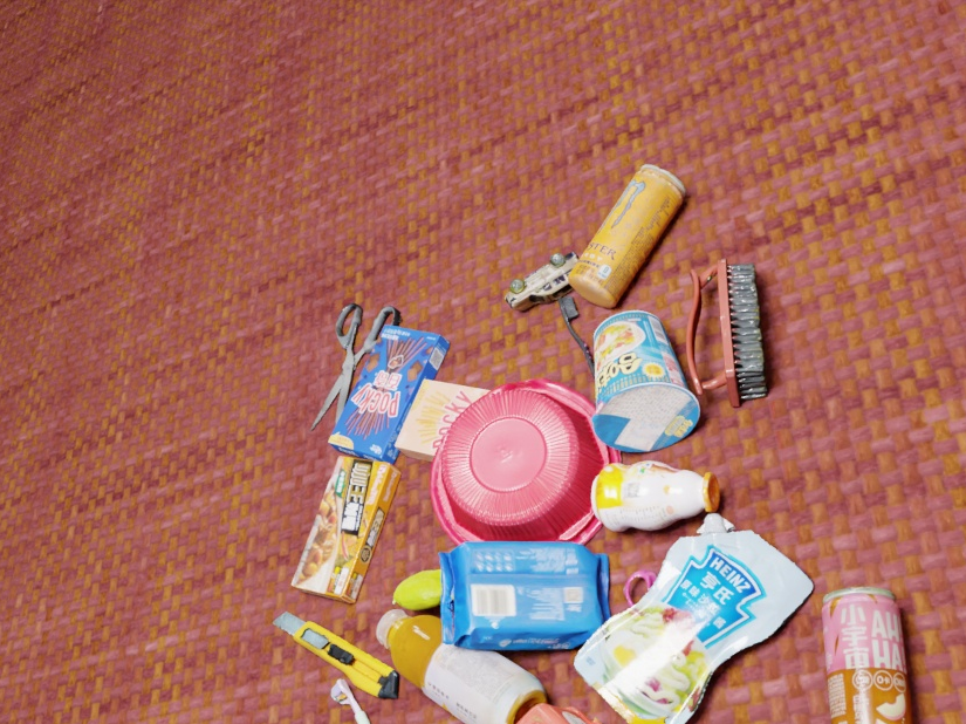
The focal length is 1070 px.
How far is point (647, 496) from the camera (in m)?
0.929
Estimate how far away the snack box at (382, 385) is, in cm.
120.8
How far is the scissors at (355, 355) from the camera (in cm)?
127.5
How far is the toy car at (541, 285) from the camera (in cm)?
115.0
